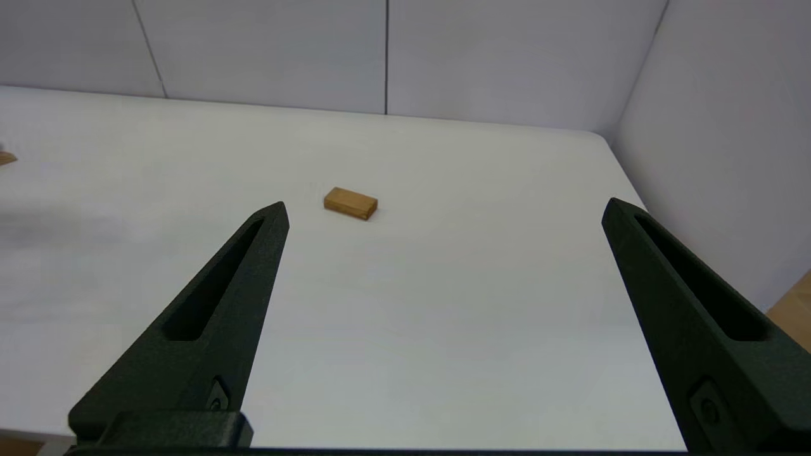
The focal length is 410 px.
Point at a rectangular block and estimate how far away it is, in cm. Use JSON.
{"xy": [350, 203], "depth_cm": 47.4}
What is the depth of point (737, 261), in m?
0.412
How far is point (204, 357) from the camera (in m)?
0.073
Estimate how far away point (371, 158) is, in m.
0.582
